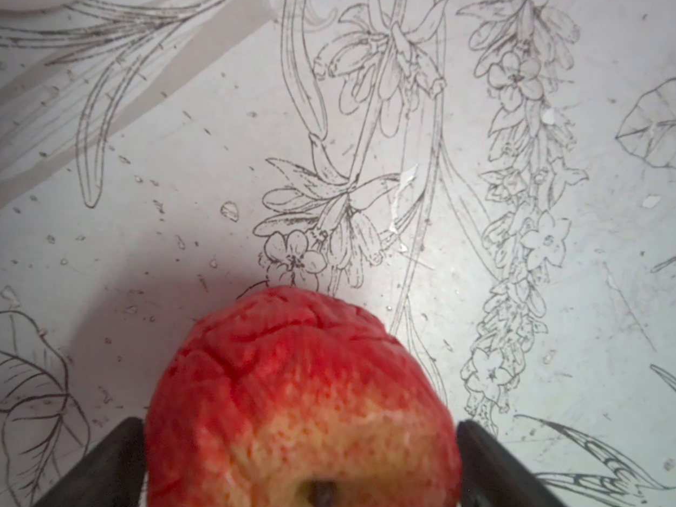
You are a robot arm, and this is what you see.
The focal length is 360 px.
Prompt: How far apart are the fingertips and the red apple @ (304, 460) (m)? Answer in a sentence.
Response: Measured at the fingertips, my distance to the red apple is 0.03m.

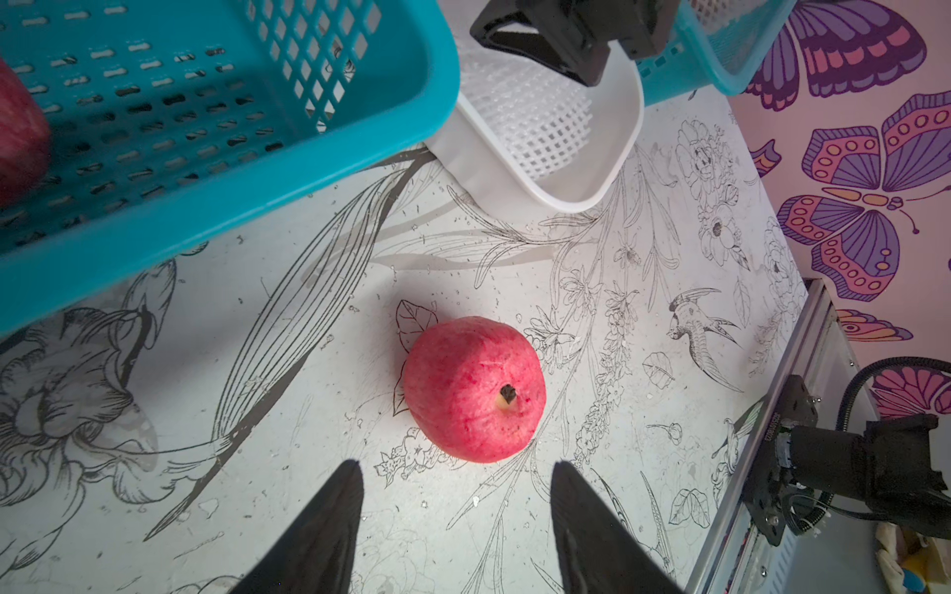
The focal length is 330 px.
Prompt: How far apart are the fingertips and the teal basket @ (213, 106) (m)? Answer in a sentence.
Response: Measured at the fingertips, my distance to the teal basket @ (213, 106) is 0.21m.

